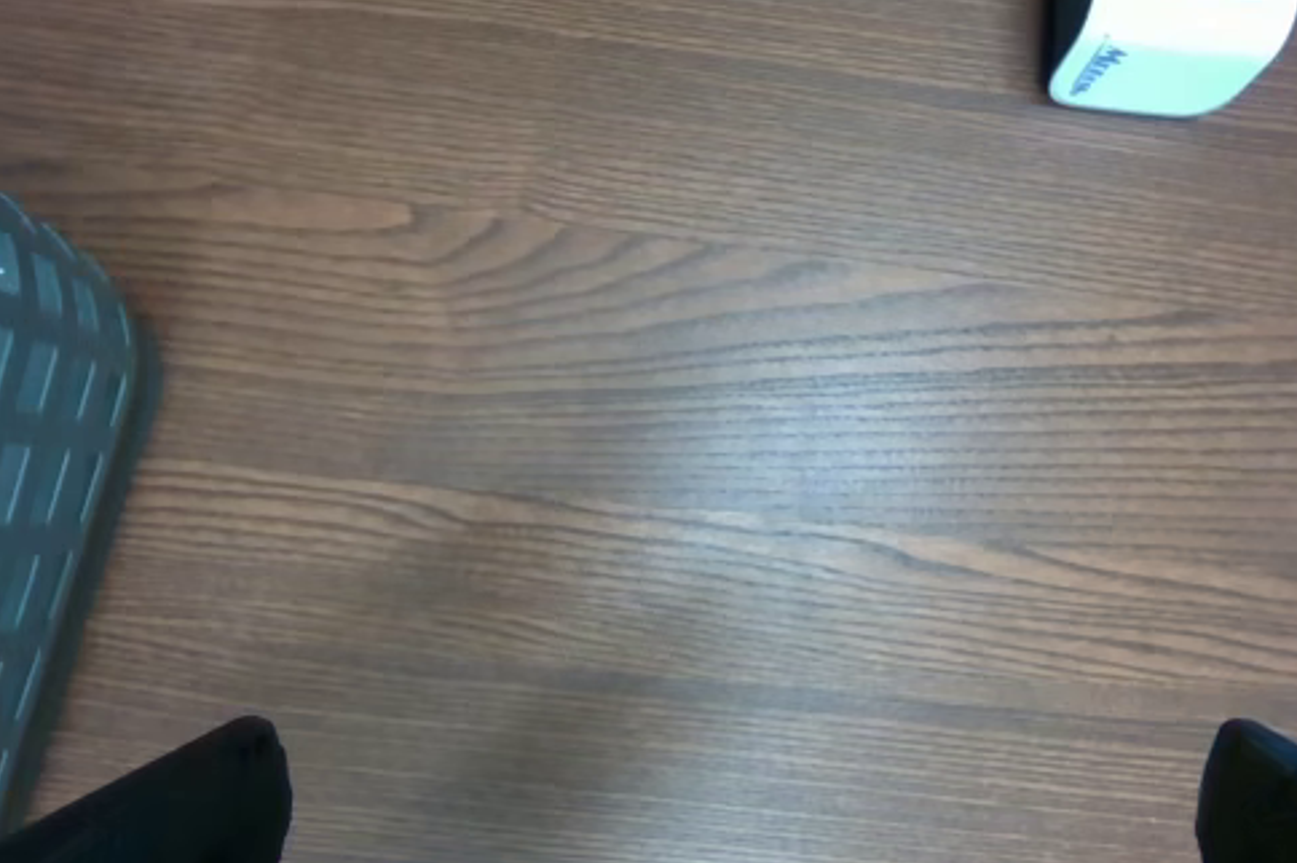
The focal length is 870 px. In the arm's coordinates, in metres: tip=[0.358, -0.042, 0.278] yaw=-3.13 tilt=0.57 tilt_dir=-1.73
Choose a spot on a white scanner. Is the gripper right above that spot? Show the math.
White scanner: at (1169, 41)
Going straight down, the gripper lands at: (654, 607)
Gap right in the picture ≈ 0.210 m
Gap up in the picture ≈ 0.241 m
Picture right, in the arm's axes = (cos(yaw), sin(yaw)) = (cos(-3.13), sin(-3.13)) = (-1.000, -0.012)
Picture up, in the arm's axes = (-sin(yaw), cos(yaw)) = (0.012, -1.000)
Move = gap right * picture right + gap up * picture up = 0.210 * (-1.000, -0.012) + 0.241 * (0.012, -1.000) = (-0.207, -0.244) m
New position = tip + move = (0.358, -0.042) + (-0.207, -0.244) = (0.151, -0.286) m
Distance to move = sqrt((-0.207)^2 + (-0.244)^2) = 0.320 m
Lined up (within 0.02 m)? 0.320 >= 0.02, so no
